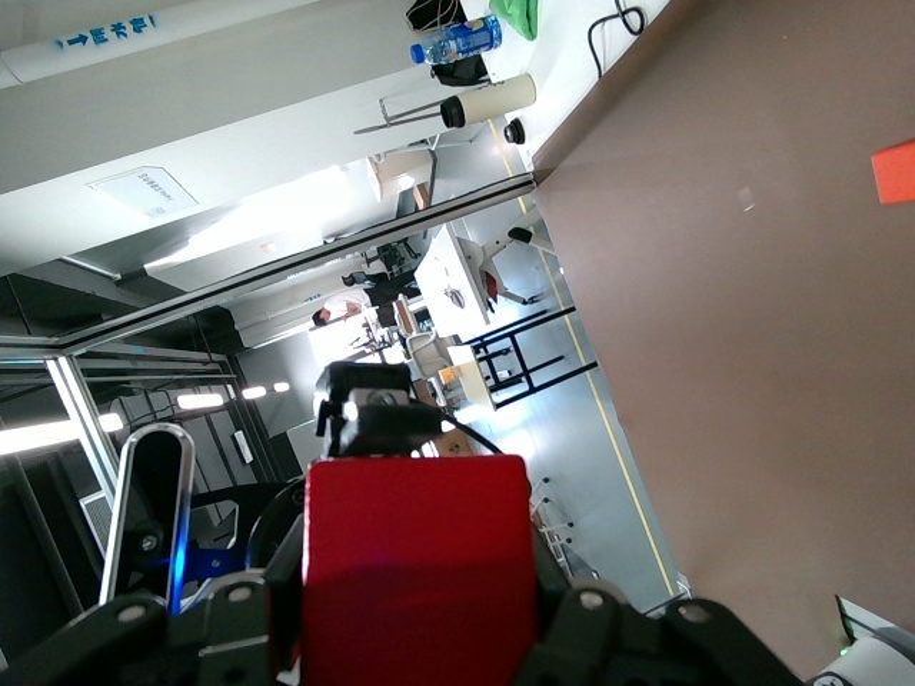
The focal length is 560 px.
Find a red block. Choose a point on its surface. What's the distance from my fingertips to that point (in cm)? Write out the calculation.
Where the fingertips would meet: at (424, 546), depth ≈ 16.4 cm
Red block: at (891, 192), depth ≈ 51.3 cm
Ahead = object depth - fingertip depth = 51.3 - 16.4 = 34.9 cm
Right of the fingertips ≈ 41.4 cm
Down from the fingertips ≈ -20.3 cm
Straight-line distance = √(ahead² + right² + down²) = √(34.9² + 41.4² + (-20.3)²) = 57.8 cm
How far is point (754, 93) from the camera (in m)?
0.667
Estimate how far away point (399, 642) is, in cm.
12.0
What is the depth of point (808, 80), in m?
0.596
